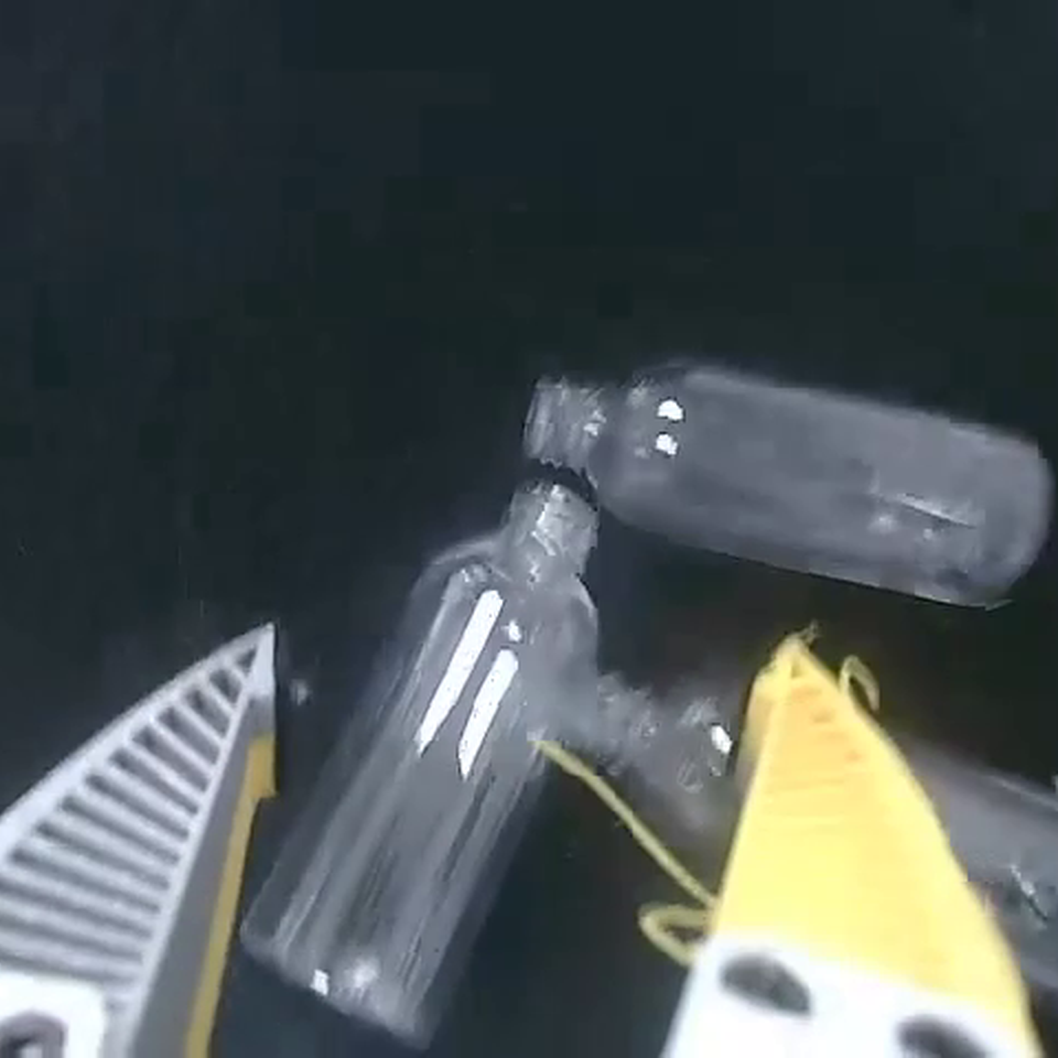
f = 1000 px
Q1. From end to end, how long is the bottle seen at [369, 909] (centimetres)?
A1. Approx. 11.1 cm.

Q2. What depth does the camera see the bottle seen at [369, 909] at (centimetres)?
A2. Approx. 18.8 cm.

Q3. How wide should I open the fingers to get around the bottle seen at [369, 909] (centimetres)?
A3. Approx. 3.8 cm.

